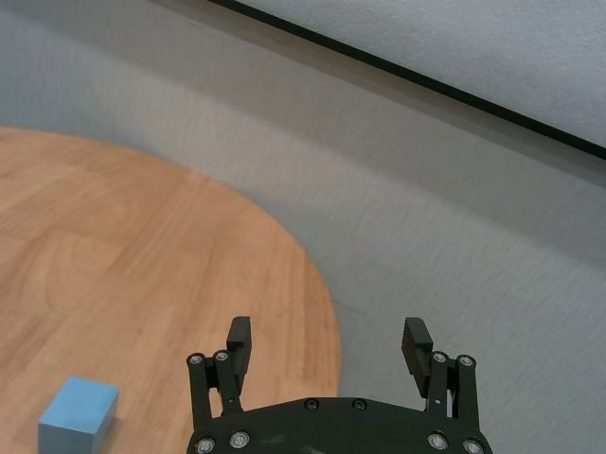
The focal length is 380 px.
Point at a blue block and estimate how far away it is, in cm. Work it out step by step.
Pixel: (74, 425)
Opposite edges: (45, 412), (109, 428)
Apparent size = √((109 − 45)² + (428 − 412)²) = 66 px
True size ≈ 3.6 cm
Distance from the camera = focal length × true size / apparent size = 380 × 3.6 / 66 = 20.7 cm
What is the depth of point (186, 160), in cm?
59.1
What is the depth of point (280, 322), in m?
0.364
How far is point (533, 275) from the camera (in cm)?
51.6
